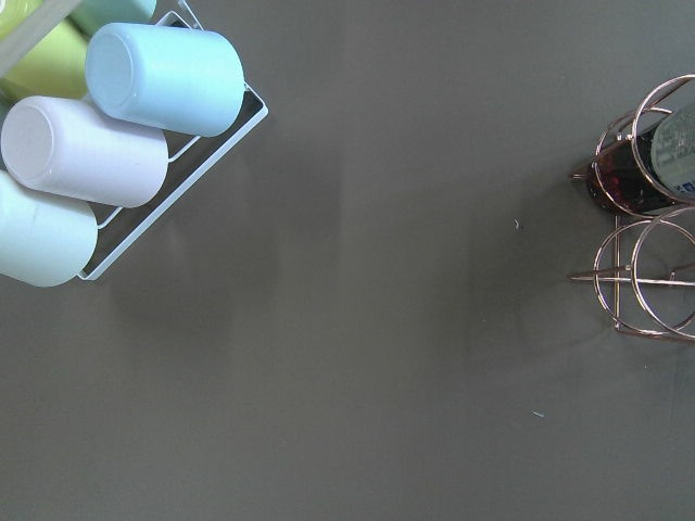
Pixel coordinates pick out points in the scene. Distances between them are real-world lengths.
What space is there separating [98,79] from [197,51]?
0.216 ft

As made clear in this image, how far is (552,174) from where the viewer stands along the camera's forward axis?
0.451 meters

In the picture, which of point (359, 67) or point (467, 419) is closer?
point (467, 419)

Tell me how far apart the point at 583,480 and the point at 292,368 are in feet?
0.875

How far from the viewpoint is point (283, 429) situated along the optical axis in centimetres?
44.7

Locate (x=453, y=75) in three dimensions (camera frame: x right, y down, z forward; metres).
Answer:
(0.097, -0.172, 0.463)

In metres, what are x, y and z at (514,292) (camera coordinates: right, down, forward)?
(0.146, 0.026, 0.444)

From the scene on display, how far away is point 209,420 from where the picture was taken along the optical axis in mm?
452

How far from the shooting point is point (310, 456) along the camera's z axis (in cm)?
44.4

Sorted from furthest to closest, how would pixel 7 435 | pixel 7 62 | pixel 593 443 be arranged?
pixel 7 435 → pixel 593 443 → pixel 7 62

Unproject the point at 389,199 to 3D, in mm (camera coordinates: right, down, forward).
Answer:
(37, -58, 458)

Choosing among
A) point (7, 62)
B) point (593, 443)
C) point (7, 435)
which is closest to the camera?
point (7, 62)

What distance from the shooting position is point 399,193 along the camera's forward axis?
0.457 m

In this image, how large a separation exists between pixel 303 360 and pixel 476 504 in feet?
0.630

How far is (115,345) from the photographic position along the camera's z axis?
1.519 ft

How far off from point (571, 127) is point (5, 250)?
45.5 centimetres

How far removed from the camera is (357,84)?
46.8 cm

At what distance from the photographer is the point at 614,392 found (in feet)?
1.421

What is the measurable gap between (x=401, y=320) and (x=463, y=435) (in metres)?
0.112

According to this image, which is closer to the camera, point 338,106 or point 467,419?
point 467,419

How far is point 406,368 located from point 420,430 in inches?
2.14

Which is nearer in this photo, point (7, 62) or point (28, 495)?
point (7, 62)

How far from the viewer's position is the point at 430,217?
0.454 m
